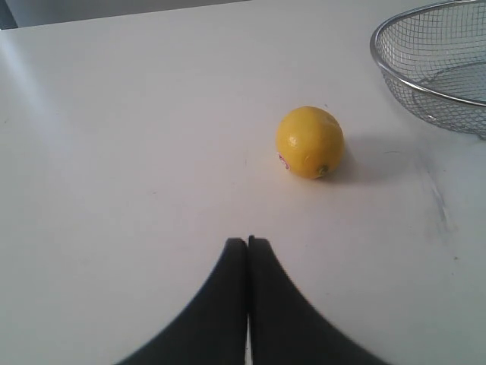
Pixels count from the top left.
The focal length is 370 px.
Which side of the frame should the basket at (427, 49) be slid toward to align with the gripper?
left
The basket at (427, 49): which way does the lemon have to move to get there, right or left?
right
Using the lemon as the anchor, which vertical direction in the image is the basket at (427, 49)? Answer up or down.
up
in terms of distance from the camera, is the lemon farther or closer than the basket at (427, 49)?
closer
